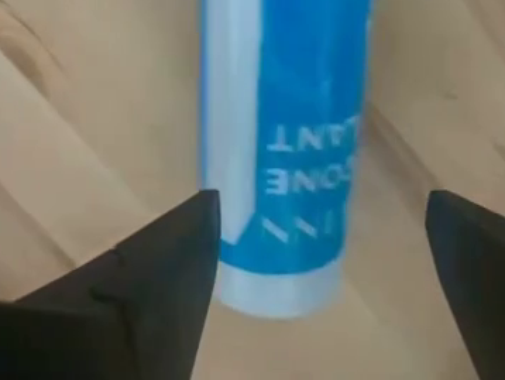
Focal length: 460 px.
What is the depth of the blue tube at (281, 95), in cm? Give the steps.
Real size: about 4.5 cm
Edges: (201, 95), (363, 96)
Apparent size = sqrt((363 - 201)^2 + (96 - 95)^2) = 162 px
Distance from the camera = focal length * real size / apparent size = 460 * 4.5 / 162 = 12.8 cm
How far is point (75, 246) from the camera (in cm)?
20.0
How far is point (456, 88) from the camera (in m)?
0.158
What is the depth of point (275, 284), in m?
0.136
